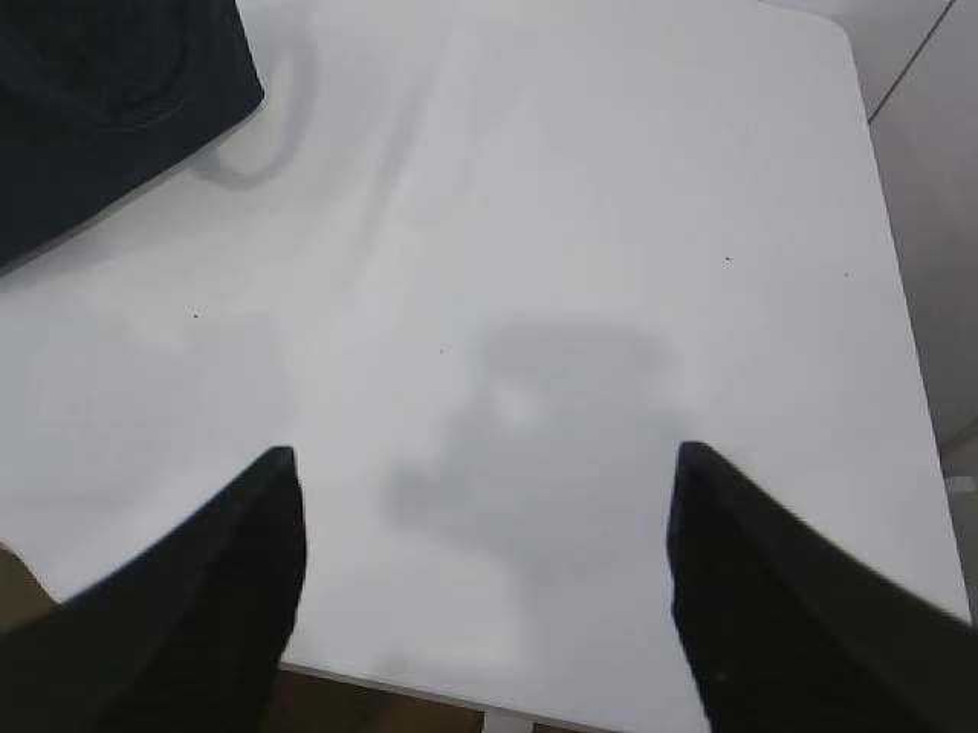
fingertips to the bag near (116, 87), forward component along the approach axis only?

10.5 inches

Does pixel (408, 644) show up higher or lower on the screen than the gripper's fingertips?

Lower

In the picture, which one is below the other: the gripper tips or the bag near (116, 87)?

The gripper tips

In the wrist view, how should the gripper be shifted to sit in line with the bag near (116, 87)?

Left by 6.4 inches and up by 1.4 inches

